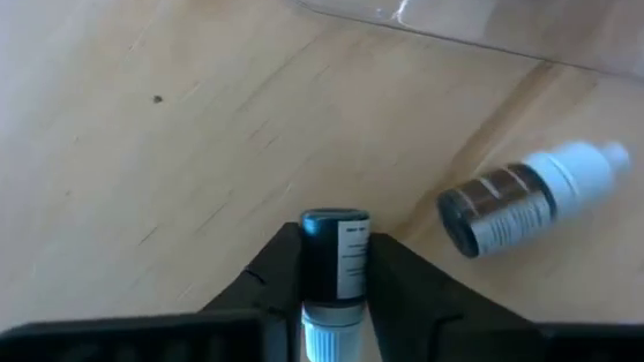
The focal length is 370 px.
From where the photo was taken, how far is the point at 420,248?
0.371ft

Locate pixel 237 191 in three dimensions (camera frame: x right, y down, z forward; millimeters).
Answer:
(-26, 3, 113)

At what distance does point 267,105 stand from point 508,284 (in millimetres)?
90

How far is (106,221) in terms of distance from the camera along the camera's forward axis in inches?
4.47

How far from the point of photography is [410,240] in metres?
0.113

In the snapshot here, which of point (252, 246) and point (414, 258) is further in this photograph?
point (252, 246)

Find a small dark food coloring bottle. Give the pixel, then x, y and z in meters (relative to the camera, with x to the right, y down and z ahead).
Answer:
(335, 255), at (0.003, 0.018, 0.089)

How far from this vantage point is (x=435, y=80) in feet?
0.364

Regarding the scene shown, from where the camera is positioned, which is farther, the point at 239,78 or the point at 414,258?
the point at 239,78

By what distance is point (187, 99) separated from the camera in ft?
0.367

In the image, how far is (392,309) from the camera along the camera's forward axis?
77 mm

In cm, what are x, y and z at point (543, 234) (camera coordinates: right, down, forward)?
(6.5, 1.6, 11.3)

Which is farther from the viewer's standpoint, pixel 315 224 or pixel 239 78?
pixel 239 78

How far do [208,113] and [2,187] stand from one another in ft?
0.231

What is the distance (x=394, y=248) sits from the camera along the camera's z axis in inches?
3.58

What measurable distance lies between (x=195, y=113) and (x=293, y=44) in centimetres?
3.6

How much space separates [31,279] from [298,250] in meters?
0.093

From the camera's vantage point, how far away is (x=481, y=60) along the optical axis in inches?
4.36
